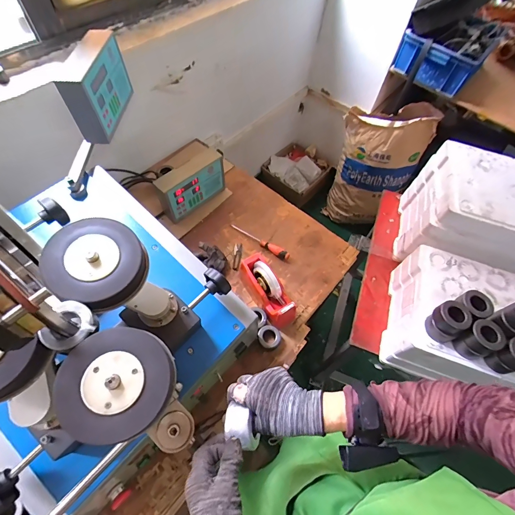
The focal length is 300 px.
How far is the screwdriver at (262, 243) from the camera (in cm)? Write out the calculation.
Opposite edges: (232, 224), (287, 259)
Physical size across the view ~ 21.3 cm
Size in the image = sqrt((287 - 232)**2 + (259 - 224)**2) = 65 px
Depth = focal length * physical size / size in the image = 300 * 21.3 / 65 = 98.3 cm
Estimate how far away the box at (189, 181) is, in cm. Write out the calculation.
Opposite edges: (160, 204), (223, 165)
Physical size across the view ~ 24.1 cm
Size in the image = sqrt((223 - 160)**2 + (204 - 165)**2) = 74 px
Depth = focal length * physical size / size in the image = 300 * 24.1 / 74 = 97.7 cm
